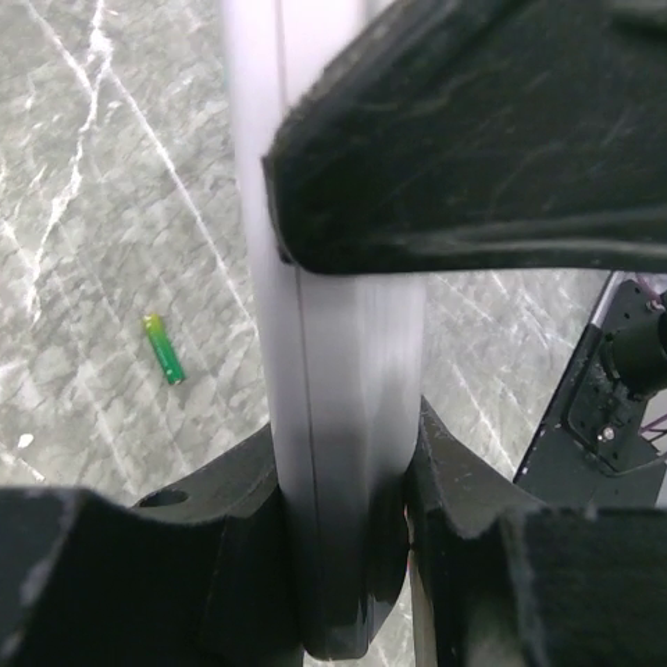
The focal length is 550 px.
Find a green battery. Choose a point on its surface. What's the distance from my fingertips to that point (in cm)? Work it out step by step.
Where the fingertips would meet: at (367, 401), depth ~ 14.9 cm
Green battery: at (154, 327), depth ~ 31.7 cm
Ahead = object depth - fingertip depth = 31.7 - 14.9 = 16.8 cm
Right of the fingertips ~ -13.1 cm
Down from the fingertips ~ -2.3 cm
Straight-line distance = sqrt(ahead**2 + right**2 + down**2) = sqrt(16.8**2 + (-13.1)**2 + (-2.3)**2) = 21.4 cm
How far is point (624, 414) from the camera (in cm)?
46.8
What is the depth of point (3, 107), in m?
0.332
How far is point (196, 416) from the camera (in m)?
0.318
